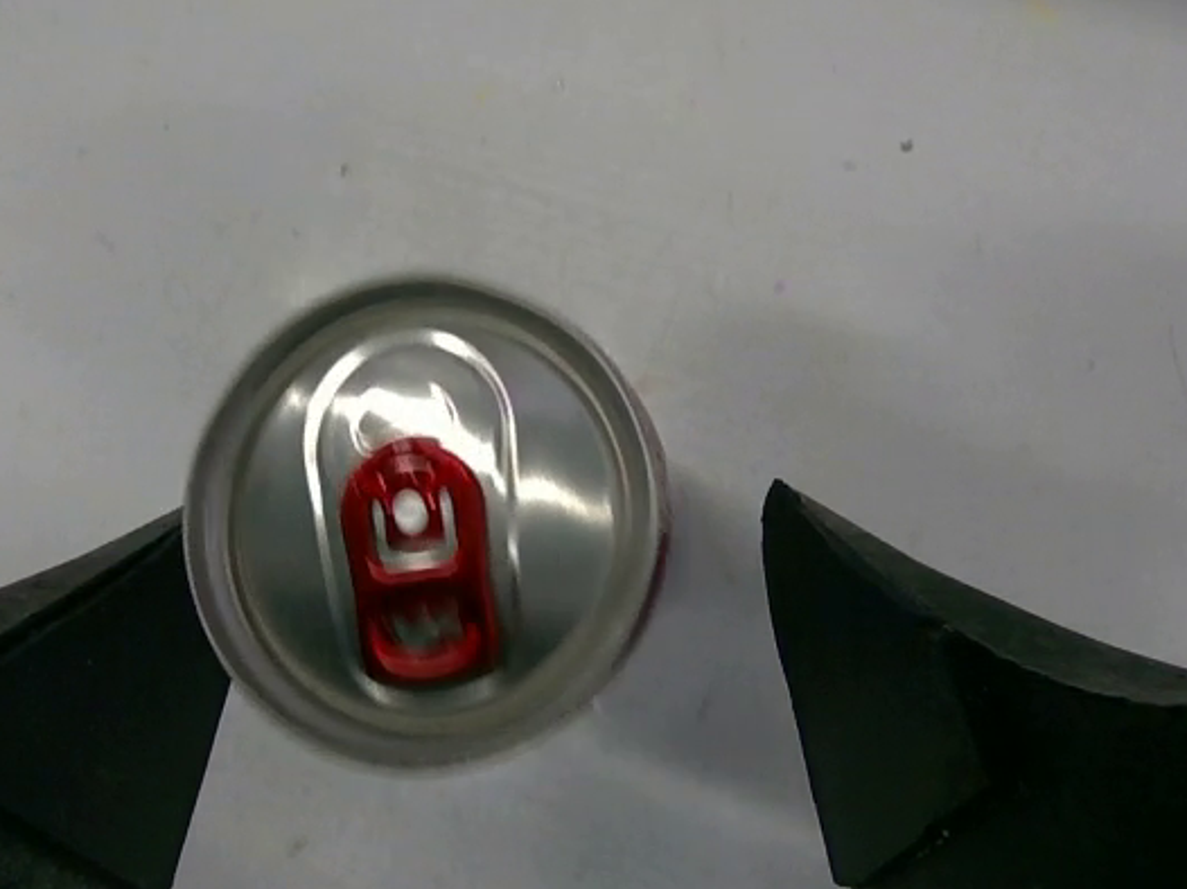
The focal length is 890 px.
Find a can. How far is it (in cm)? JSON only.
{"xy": [427, 486], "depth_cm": 8.7}
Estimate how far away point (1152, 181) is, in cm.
20.3
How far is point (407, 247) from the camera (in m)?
0.239
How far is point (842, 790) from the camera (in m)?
0.108
